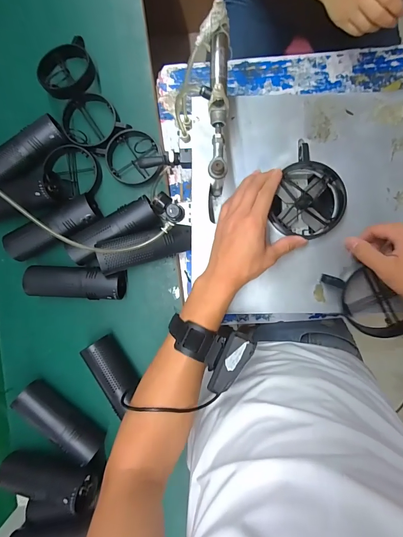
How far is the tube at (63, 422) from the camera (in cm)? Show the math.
Edge pixels: (23, 389), (98, 452)
True size ≈ 17.0 cm
Size in the image = √((98 − 23)² + (452 − 389)²) = 98 px
Focal length ≈ 300 px
Depth = focal length × true size / size in the image = 300 × 17.0 / 98 = 52.0 cm
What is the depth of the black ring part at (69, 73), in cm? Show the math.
Edge pixels: (40, 85), (90, 57)
True size ≈ 10.5 cm
Size in the image = √((90 − 40)² + (85 − 57)²) = 57 px
Depth = focal length × true size / size in the image = 300 × 10.5 / 57 = 55.3 cm
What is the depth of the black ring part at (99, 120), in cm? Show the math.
Edge pixels: (67, 138), (114, 106)
True size ≈ 10.4 cm
Size in the image = √((114 − 67)² + (138 − 106)²) = 57 px
Depth = focal length × true size / size in the image = 300 × 10.4 / 57 = 54.7 cm
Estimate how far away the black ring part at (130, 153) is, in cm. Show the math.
Edge pixels: (132, 129), (132, 187)
True size ≈ 10.6 cm
Size in the image = 187 − 129 = 58 px
Depth = focal length × true size / size in the image = 300 × 10.6 / 58 = 54.8 cm
